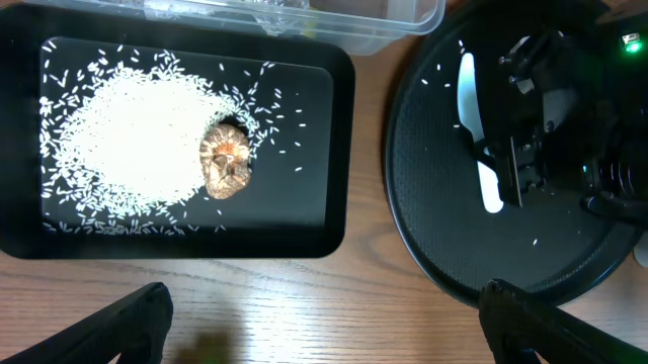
the shallow black rectangular tray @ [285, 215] separation from fingertips: 23.1 cm
